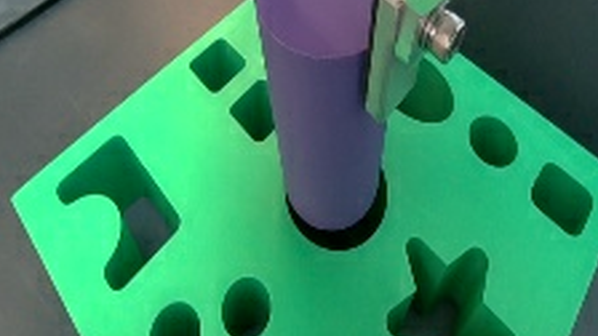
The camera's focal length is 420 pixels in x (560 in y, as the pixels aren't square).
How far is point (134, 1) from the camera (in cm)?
35.6
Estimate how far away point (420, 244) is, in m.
0.203
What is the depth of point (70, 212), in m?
0.207
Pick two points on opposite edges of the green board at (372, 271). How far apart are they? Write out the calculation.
Actual size ≈ 26.7 cm
Opposite edges: (30, 181), (572, 325)
Size in the image = √((572 − 30)² + (325 − 181)²) = 561 px
